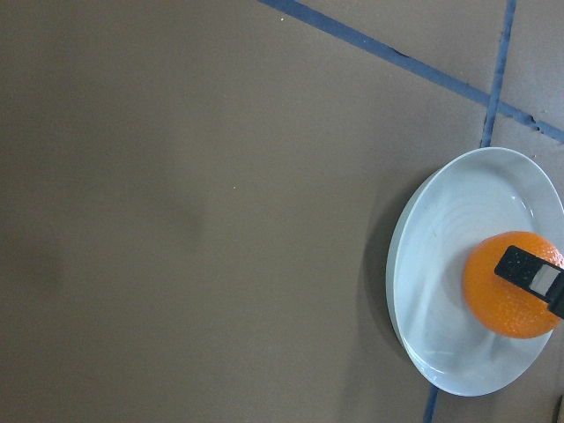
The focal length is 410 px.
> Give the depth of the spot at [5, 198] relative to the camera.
Close to 7.8 in.
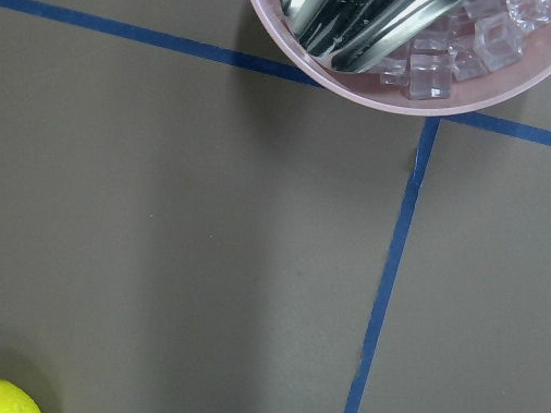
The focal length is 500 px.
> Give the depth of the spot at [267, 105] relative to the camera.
Close to 14.1 in.
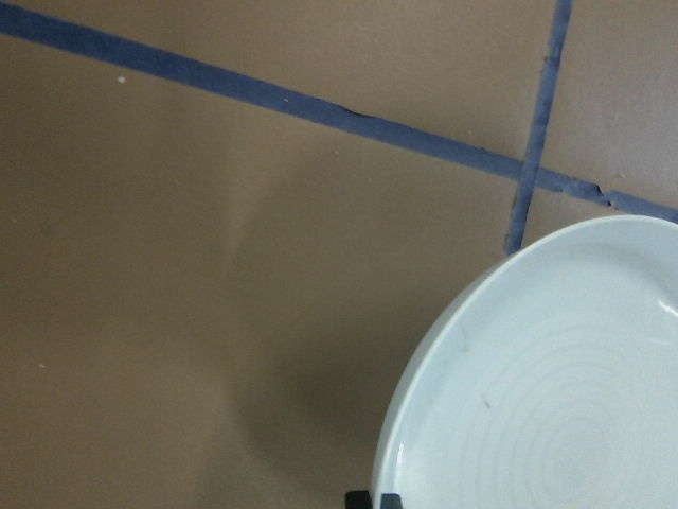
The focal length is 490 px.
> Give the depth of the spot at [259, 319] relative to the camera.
Close to 7.9 in.
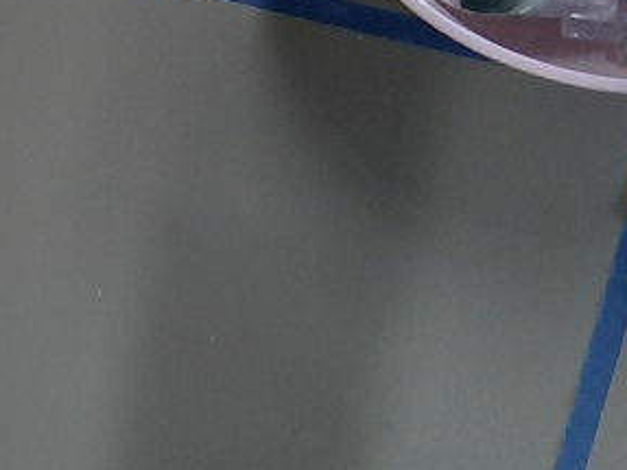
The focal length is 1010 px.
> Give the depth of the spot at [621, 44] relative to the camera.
Close to 12.2 in.
